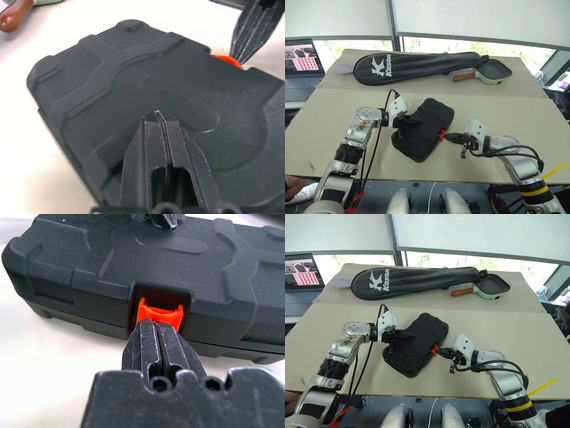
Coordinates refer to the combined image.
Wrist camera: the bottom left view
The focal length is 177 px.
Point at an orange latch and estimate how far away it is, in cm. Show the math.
Pixel: (159, 313)
Edges: (138, 310), (182, 318)
Span in the image = √((182 − 138)² + (318 − 310)²) = 45 px
True span ≈ 2.7 cm
Distance from the camera = focal length × true span / span in the image = 177 × 2.7 / 45 = 10.6 cm
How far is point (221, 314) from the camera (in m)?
0.104
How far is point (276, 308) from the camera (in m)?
0.107
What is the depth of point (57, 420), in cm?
11.3
